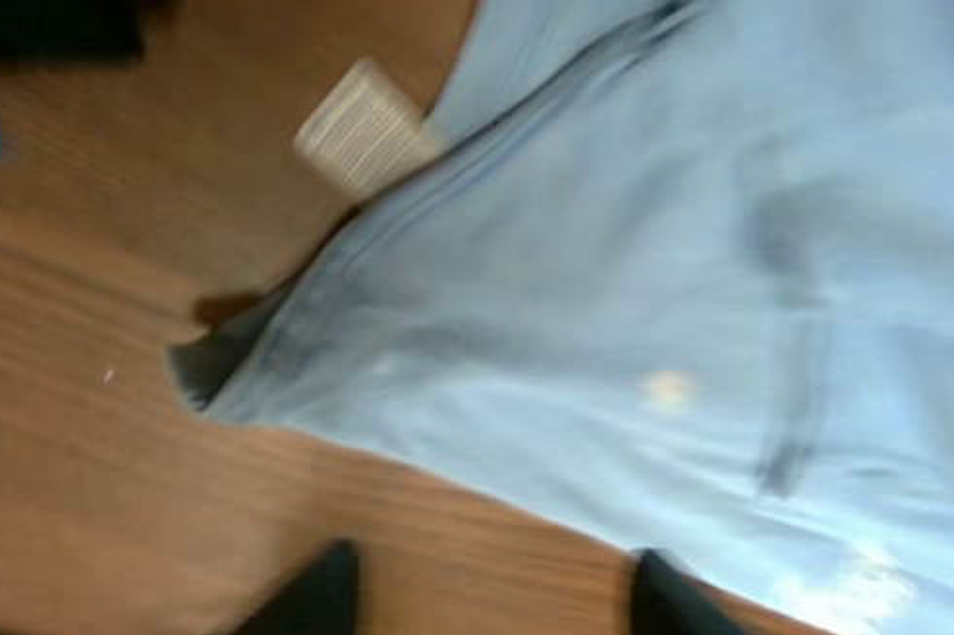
How far left or right of the fingertips is the blue fabric near 661,321 in millimetres? No need to be exact. Answer in JSON. Count right as positive. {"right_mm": 49}
Distance the end effector must still advance to come level with the blue fabric near 661,321 in millimetres? No need to be exact. Answer in JSON. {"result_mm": 99}
